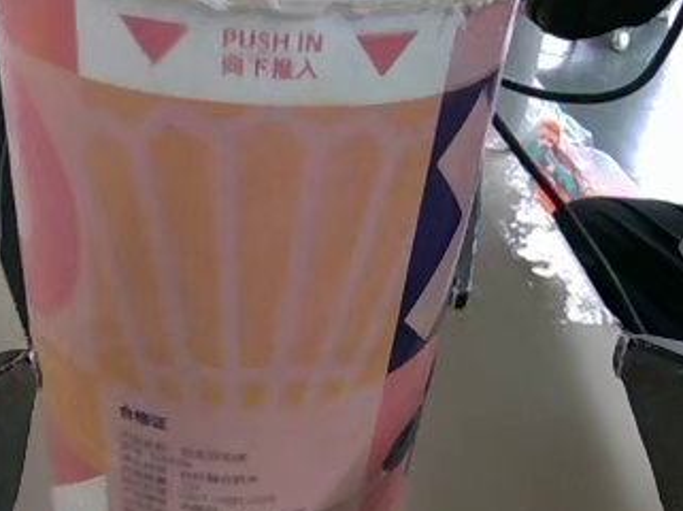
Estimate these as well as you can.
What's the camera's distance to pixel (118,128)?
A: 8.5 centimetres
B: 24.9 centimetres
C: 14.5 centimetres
A: 8.5 centimetres
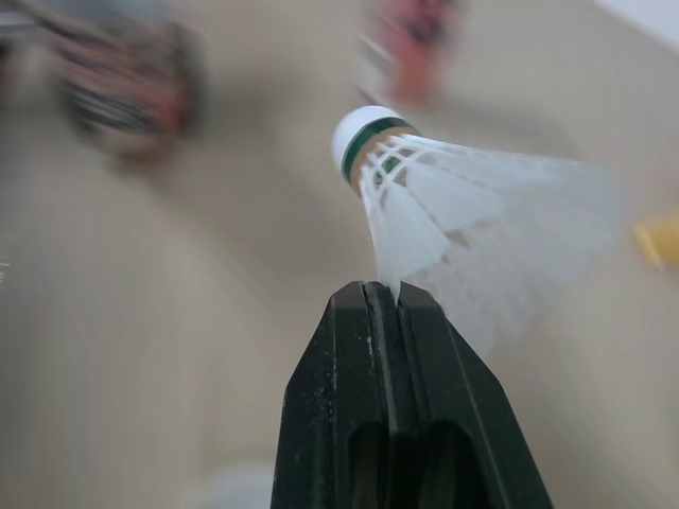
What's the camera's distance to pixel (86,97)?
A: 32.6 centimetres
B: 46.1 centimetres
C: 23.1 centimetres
C: 23.1 centimetres
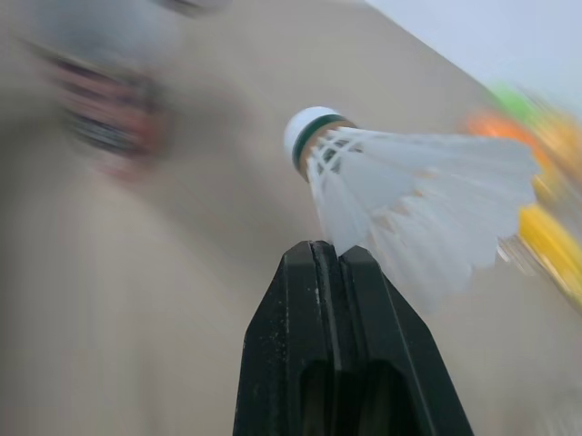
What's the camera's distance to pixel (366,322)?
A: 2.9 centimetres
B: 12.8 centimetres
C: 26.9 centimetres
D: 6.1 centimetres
D: 6.1 centimetres
